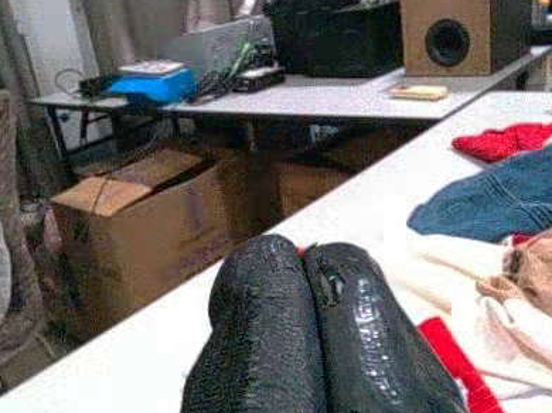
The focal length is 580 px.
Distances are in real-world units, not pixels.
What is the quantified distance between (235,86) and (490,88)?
0.65m

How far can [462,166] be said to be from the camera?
85.4 centimetres

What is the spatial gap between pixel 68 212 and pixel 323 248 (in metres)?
1.36

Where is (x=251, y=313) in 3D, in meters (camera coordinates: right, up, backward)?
(-0.003, -0.013, -0.072)

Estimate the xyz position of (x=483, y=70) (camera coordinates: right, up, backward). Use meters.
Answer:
(0.463, 0.303, -1.309)

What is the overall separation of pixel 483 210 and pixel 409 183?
203 mm

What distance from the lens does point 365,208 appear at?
30.03 inches

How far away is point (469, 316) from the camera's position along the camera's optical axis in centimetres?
43.7

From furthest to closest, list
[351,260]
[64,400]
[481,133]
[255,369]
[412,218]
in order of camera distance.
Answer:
[481,133], [412,218], [64,400], [351,260], [255,369]

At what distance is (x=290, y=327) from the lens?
0.229 ft

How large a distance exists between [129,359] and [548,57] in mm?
1333

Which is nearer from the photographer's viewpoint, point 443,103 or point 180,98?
point 443,103

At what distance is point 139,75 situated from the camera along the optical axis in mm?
1545

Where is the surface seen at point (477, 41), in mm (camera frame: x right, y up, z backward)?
(446, 363, -1296)

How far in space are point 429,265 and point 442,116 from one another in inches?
24.00

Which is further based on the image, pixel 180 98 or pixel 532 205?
pixel 180 98

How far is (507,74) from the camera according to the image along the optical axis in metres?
1.29

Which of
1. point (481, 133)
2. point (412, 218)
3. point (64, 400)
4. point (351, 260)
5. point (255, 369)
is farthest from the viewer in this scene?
point (481, 133)

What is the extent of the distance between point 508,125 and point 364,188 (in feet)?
1.07

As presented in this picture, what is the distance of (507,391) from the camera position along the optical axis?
0.40 meters

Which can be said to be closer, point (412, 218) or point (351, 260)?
point (351, 260)

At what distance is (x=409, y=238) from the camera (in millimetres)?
585

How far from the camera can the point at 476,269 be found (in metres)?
0.52
